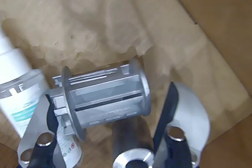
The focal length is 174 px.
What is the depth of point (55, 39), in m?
0.14
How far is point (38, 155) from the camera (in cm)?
7.8
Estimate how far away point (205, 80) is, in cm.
16.2
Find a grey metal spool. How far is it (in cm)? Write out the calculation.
Location: (101, 98)
Opposite edges: (55, 111), (145, 76)
Size in the image = sqrt((145 - 55)^2 + (111 - 76)^2) = 97 px
Physical size: about 5.9 cm
Depth = focal length * physical size / size in the image = 174 * 5.9 / 97 = 10.6 cm
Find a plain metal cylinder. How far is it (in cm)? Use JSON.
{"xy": [130, 164], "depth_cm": 12.1}
